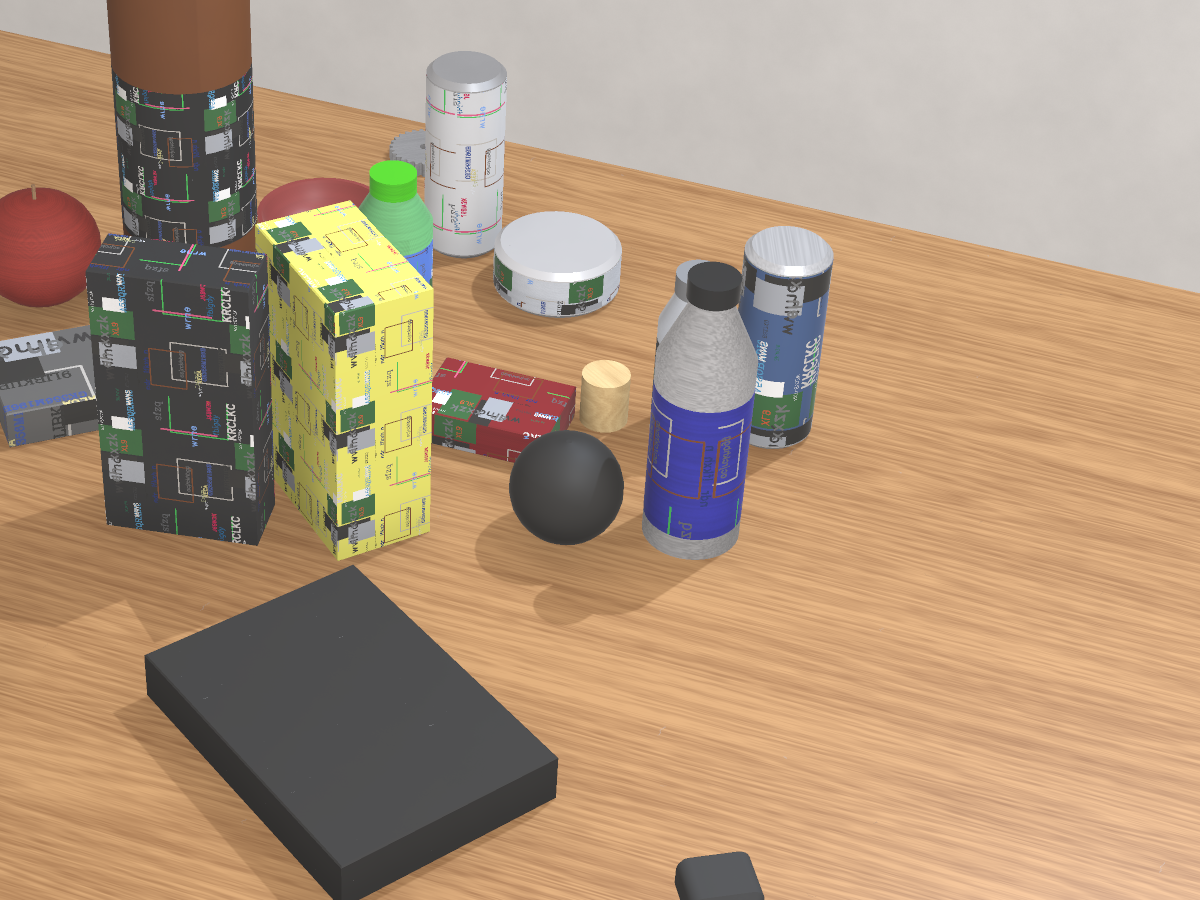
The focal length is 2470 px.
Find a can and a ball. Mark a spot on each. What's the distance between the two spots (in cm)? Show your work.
Can: at (785, 328), depth ~ 147.1 cm
Ball: at (566, 487), depth ~ 140.0 cm
Gap in the image plane ~ 15.9 cm
Depth gap = 147.1 - 140.0 = 7.1 cm
Straight-line distance = sqrt(gap in the image plane**2 + depth gap**2) = sqrt(15.9**2 + 7.1**2) = 17.4 cm
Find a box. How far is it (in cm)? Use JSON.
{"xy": [495, 409], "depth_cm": 150.7}
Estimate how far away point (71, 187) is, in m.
1.730
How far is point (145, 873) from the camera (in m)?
1.222
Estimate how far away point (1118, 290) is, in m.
1.697
